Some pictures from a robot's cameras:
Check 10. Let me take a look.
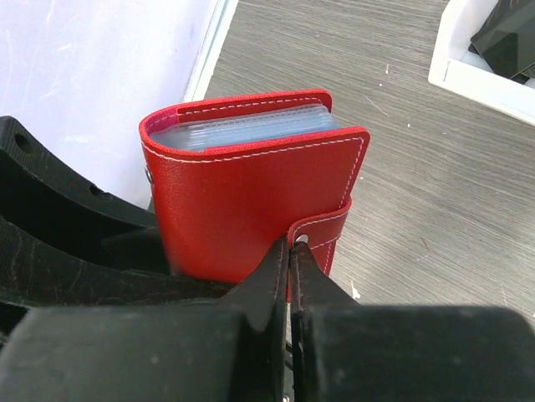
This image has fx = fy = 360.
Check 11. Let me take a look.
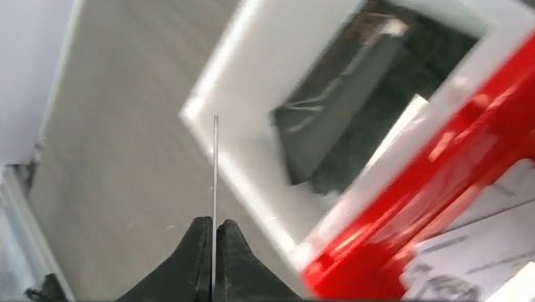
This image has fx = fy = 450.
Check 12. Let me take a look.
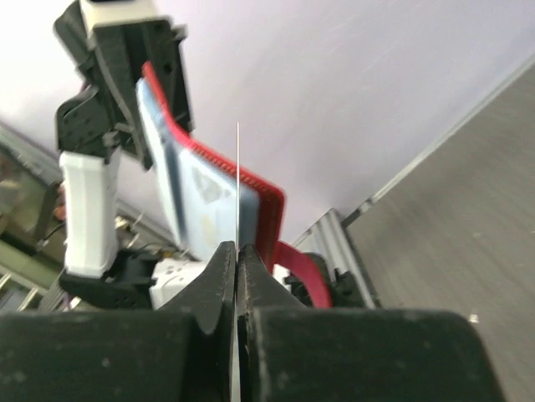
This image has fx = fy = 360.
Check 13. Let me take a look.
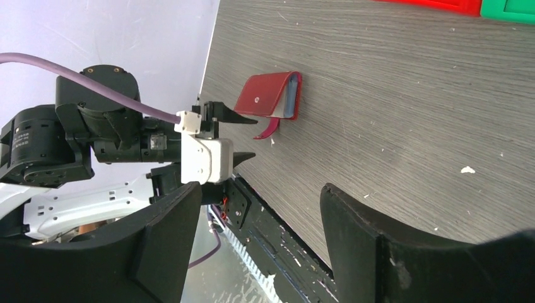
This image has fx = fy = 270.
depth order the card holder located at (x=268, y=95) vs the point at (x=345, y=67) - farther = the card holder located at (x=268, y=95)
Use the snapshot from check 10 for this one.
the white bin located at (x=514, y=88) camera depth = 0.275 m
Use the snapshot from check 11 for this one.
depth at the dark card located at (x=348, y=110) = 0.272 m
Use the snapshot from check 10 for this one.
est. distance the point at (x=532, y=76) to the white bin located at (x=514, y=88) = 0.039 m
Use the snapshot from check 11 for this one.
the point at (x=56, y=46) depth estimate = 0.615 m
